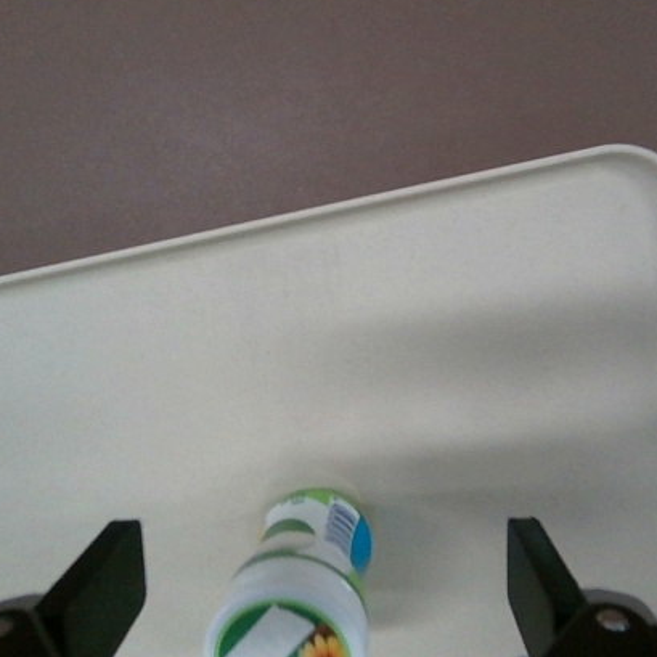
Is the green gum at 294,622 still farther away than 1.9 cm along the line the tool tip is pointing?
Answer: yes
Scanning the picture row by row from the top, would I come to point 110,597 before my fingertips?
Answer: no
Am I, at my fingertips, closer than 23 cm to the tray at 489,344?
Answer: yes
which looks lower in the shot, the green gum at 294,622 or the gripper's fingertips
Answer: the green gum at 294,622
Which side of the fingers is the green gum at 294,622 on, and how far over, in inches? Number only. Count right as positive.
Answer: -0.6
